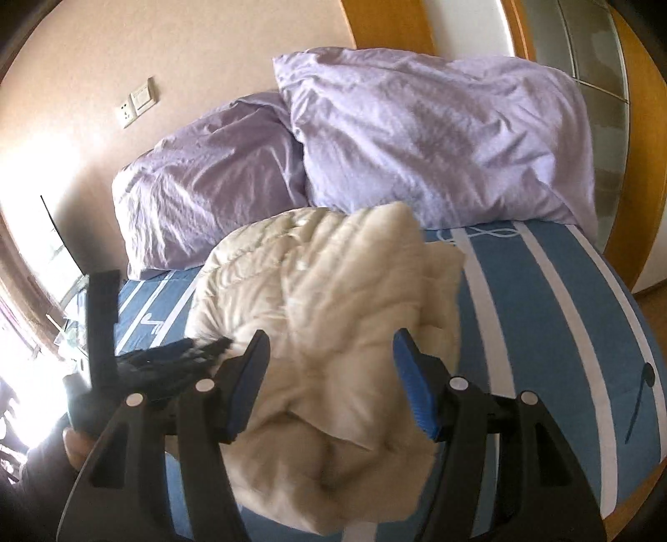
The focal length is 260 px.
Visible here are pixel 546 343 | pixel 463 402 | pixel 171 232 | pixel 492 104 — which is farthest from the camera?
pixel 171 232

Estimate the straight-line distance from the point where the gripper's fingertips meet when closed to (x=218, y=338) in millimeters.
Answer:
146

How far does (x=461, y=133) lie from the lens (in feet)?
1.064

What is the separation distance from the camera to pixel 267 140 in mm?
444

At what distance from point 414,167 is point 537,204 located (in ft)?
0.779

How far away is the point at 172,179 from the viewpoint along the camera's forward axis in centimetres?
44.2

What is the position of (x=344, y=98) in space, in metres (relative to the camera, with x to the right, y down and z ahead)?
(0.018, -0.281, 0.345)

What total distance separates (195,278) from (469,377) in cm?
52.2

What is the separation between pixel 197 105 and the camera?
45.6 cm

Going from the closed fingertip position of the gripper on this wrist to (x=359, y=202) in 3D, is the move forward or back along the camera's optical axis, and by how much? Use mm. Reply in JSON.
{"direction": "forward", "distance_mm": 279}

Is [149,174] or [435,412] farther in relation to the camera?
[149,174]

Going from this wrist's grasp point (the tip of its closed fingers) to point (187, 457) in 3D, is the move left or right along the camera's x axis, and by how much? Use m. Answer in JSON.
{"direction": "left", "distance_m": 0.037}

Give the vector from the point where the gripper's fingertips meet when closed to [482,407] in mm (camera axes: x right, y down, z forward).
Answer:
(44, 5, -70)

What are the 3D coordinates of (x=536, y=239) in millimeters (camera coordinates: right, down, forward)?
(344, -54, 327)

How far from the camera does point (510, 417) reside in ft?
0.183

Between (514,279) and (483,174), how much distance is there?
0.604 ft

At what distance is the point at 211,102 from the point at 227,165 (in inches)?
8.08

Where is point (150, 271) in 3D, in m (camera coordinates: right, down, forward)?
(-0.461, 0.000, 0.524)

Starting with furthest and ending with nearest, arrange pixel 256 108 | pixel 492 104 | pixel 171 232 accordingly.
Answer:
pixel 171 232, pixel 256 108, pixel 492 104

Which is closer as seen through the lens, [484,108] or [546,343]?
[546,343]

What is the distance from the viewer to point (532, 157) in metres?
0.303

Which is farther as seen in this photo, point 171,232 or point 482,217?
point 171,232

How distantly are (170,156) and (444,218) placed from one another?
0.558 metres

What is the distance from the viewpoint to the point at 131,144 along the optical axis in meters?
0.510

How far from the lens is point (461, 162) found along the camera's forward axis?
1.143 ft

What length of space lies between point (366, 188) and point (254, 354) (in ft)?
1.141

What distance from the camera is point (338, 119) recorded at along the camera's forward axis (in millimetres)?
374
